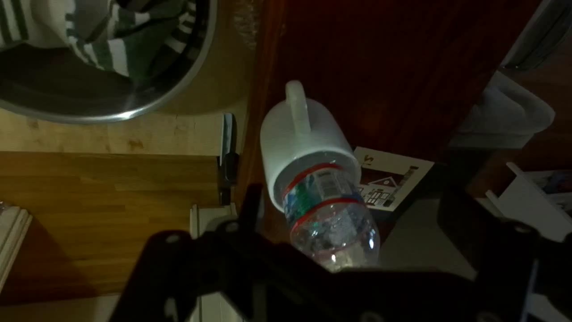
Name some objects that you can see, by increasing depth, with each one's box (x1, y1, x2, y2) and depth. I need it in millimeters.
clear plastic bottle: [274, 153, 379, 271]; 224 mm
white mug: [260, 80, 361, 212]; 266 mm
green striped cloth: [0, 0, 197, 81]; 288 mm
metal bowl: [0, 0, 217, 124]; 336 mm
white printed card: [354, 147, 434, 211]; 449 mm

